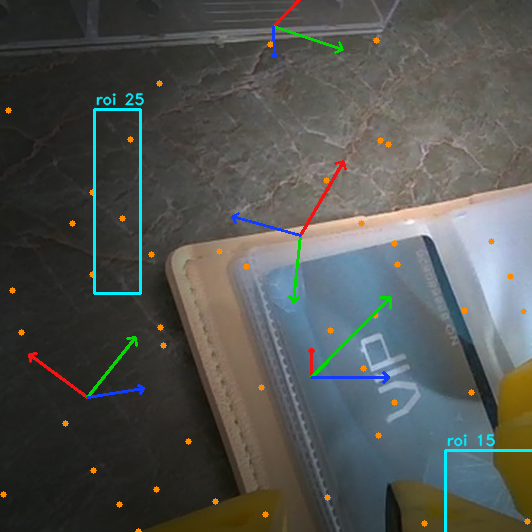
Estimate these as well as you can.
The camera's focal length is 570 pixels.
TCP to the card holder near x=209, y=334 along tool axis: 0.041 meters
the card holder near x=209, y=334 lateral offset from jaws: Left 0.028 meters
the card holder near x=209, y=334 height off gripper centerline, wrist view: Up 0.011 meters
